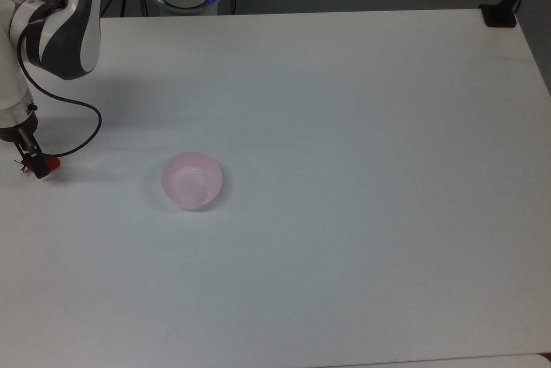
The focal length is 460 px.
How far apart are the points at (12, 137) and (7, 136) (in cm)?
0.8
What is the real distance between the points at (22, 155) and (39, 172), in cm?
4.1
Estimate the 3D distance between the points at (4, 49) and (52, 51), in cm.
6.4
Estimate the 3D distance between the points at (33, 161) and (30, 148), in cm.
2.5
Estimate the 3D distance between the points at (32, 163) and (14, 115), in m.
0.111
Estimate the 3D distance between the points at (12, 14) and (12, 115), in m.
0.151
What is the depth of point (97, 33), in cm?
69.0
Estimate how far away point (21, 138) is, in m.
0.781
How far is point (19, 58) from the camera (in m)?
0.699
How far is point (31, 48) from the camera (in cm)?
66.5
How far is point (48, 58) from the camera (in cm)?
66.6
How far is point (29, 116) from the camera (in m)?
0.763
